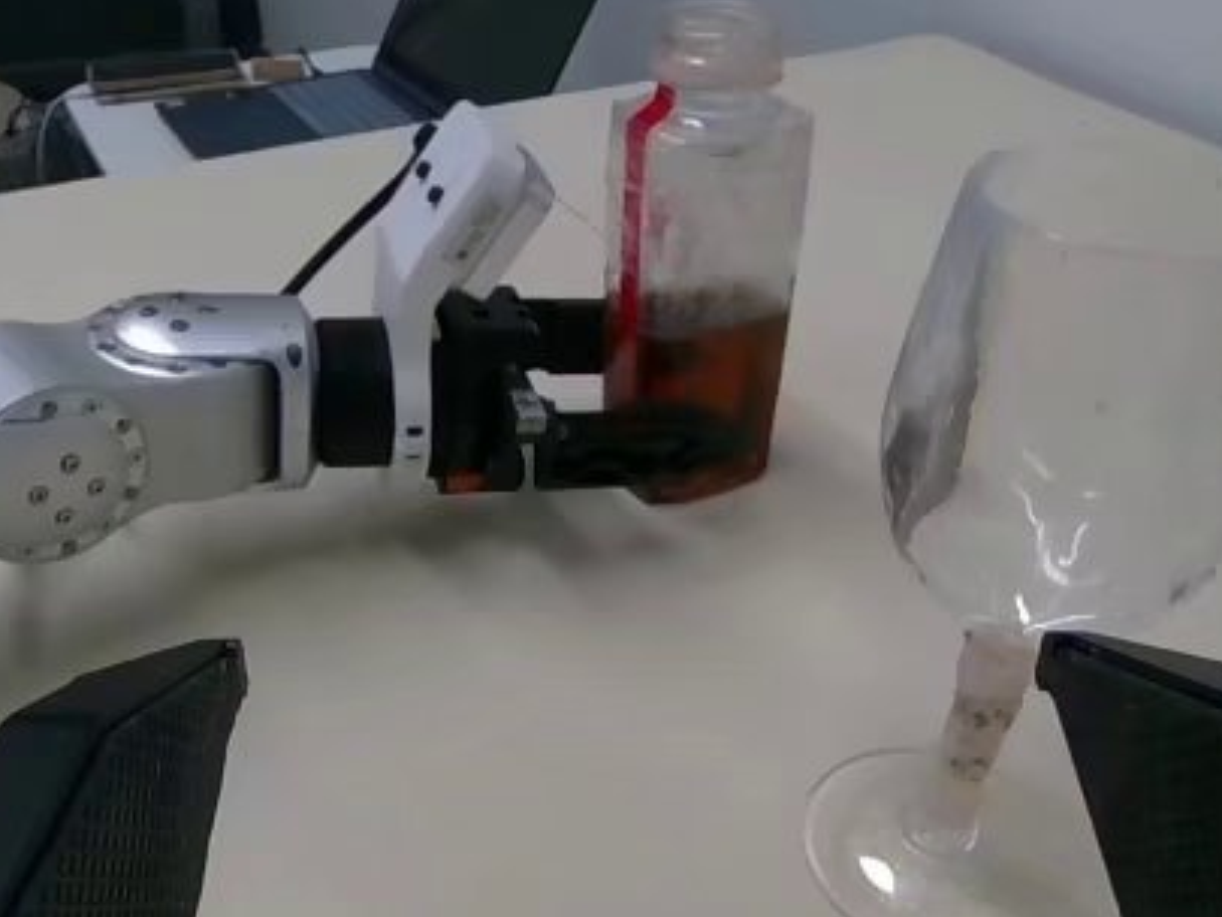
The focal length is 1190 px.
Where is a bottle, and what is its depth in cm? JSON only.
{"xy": [710, 149], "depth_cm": 33.0}
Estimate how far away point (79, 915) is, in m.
0.07
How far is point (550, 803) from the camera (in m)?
0.32
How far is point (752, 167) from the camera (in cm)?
33.6
